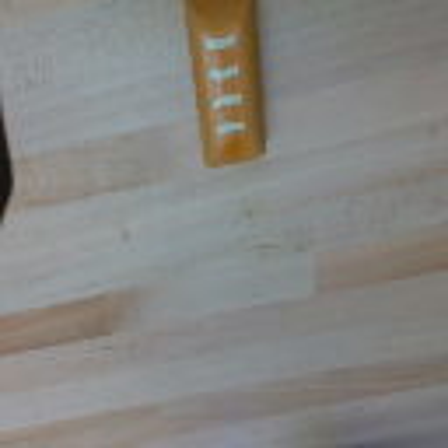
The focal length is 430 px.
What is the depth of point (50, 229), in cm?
37.6
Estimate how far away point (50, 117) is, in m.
0.338
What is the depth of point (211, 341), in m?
0.424
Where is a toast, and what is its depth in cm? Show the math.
Location: (229, 82)
Edges: (198, 84), (260, 76)
Apparent size = √((260 - 198)² + (84 - 76)²) = 63 px
Physical size ≈ 4.5 cm
Distance from the camera = focal length · physical size / apparent size = 430 · 4.5 / 63 = 30.7 cm
